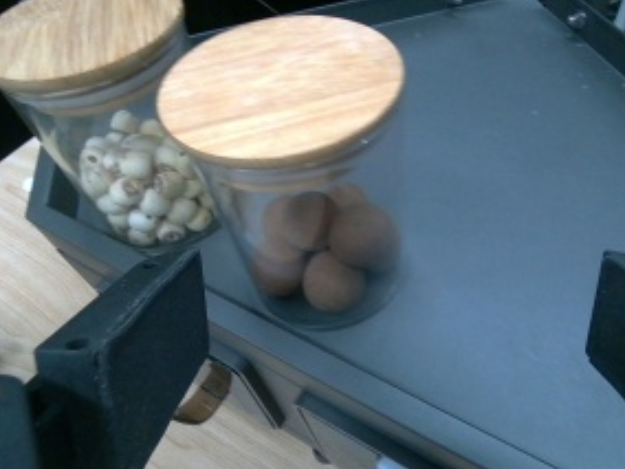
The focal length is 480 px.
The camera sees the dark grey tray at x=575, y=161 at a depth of 0.21 m.
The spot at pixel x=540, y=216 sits 0.19 m from the camera.
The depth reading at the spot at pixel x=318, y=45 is 0.14 m.
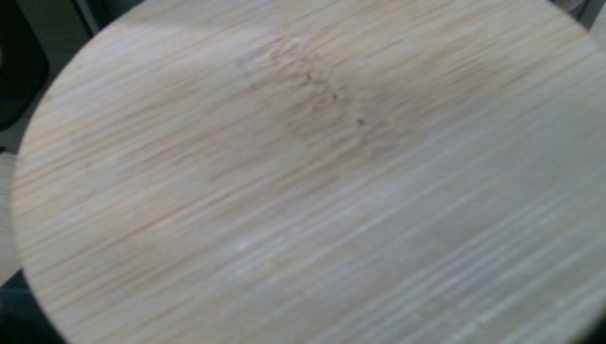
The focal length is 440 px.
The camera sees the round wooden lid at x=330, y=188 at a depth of 0.04 m.
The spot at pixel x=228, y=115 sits 0.05 m from the camera.
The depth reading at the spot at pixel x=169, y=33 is 0.06 m.
